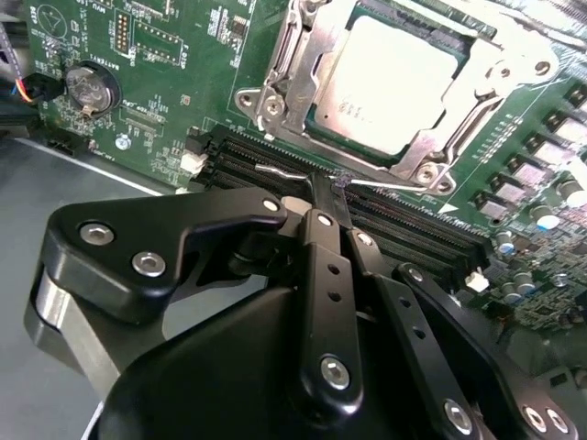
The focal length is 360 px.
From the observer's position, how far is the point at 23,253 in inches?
5.66

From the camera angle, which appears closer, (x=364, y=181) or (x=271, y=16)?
(x=271, y=16)

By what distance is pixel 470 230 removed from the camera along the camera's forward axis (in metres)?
0.174

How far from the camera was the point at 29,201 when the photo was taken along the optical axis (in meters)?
0.161

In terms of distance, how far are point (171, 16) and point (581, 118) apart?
0.512 feet

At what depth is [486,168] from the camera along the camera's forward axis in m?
0.152

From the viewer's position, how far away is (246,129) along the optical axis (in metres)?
0.162

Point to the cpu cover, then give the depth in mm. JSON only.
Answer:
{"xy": [467, 110], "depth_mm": 133}

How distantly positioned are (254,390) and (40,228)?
13.9 centimetres

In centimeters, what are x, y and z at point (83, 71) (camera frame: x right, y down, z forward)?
(-8.9, -6.2, 15.2)

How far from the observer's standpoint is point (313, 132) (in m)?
0.153

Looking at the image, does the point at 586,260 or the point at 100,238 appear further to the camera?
the point at 586,260

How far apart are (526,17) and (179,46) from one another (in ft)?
0.405

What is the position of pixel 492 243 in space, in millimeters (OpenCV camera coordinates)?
(97, 12, 174)

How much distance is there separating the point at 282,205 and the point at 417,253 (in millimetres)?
98

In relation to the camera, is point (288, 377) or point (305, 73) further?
point (305, 73)

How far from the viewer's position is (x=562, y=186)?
0.488 feet

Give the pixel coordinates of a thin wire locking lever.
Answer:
[387,185]

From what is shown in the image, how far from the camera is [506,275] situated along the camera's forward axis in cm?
18.8
